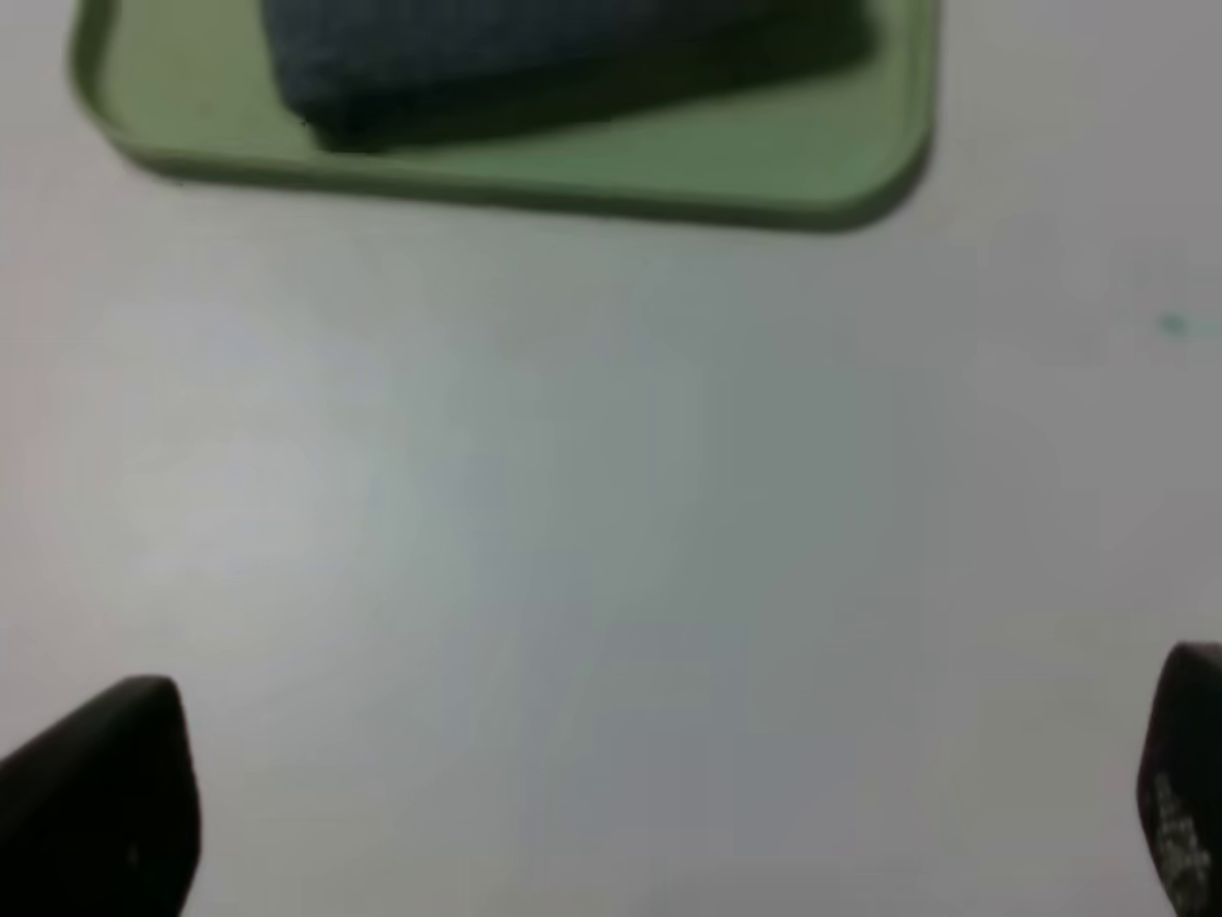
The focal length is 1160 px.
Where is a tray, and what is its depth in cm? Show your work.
Position in the image: (795, 123)
Edge pixels: (88, 113), (932, 113)
Apparent size = 932 - 88 = 844 px
True size ~ 25.0 cm
Depth = focal length * true size / apparent size = 1160 * 25.0 / 844 = 34.4 cm
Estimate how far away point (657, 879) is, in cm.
27.4
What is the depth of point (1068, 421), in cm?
31.0
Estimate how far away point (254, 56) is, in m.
0.362
